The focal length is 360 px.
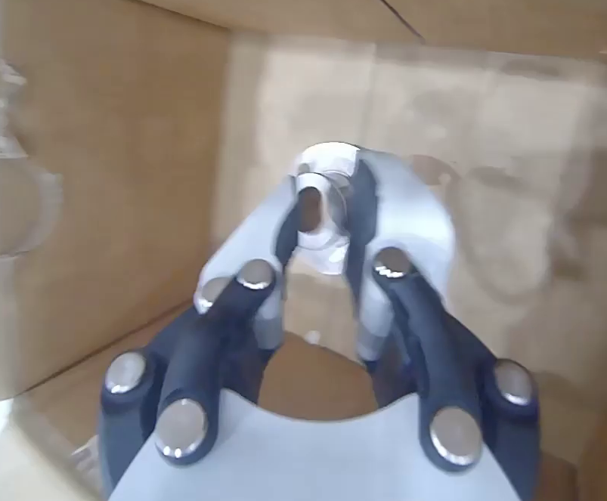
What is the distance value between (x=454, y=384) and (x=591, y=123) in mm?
170

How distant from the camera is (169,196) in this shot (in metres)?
0.257

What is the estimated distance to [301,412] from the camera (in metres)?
0.238

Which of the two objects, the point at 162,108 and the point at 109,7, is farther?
the point at 162,108

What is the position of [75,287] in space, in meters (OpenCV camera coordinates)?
(-0.133, 0.021, 0.221)

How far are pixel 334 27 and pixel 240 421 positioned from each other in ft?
0.621

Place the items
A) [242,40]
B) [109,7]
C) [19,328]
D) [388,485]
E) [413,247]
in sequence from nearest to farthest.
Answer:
1. [388,485]
2. [413,247]
3. [109,7]
4. [19,328]
5. [242,40]

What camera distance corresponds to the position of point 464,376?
6.9cm

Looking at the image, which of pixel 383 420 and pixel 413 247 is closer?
pixel 383 420

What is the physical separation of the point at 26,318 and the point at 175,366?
0.179 metres

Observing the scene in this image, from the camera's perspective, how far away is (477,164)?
0.193m

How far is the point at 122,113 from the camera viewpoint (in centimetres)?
20.3

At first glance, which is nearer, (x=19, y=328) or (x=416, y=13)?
(x=416, y=13)

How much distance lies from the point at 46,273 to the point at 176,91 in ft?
0.422

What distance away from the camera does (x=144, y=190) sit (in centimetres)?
23.6

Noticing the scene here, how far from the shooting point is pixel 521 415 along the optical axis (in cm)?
6.7

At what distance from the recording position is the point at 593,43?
0.123 metres

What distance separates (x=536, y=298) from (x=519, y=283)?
1.2cm

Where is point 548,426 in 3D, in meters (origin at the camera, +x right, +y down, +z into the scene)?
(0.144, 0.105, 0.219)

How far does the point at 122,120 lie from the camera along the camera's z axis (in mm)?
203

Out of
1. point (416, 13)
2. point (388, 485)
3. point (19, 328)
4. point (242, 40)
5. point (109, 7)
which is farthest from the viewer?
point (242, 40)

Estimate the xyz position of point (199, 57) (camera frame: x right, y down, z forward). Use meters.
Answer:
(-0.073, -0.130, 0.231)

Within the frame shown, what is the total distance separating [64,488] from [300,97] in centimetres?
24.2
